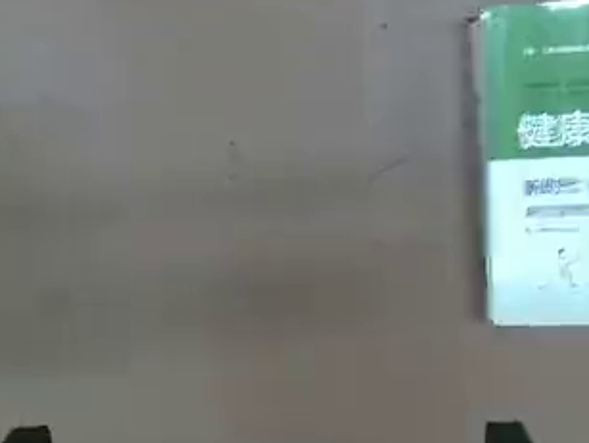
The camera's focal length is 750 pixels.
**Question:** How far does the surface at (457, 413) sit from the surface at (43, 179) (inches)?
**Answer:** 16.1

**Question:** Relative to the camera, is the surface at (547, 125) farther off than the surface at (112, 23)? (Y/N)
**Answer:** N

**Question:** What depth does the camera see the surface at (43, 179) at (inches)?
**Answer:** 25.8

